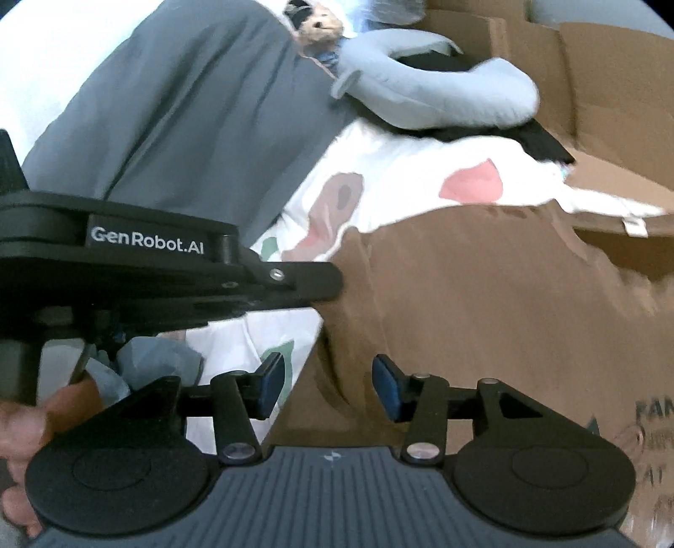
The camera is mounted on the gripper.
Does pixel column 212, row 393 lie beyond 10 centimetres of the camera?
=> no
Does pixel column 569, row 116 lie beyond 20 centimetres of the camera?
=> yes
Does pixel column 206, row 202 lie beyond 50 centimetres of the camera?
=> no
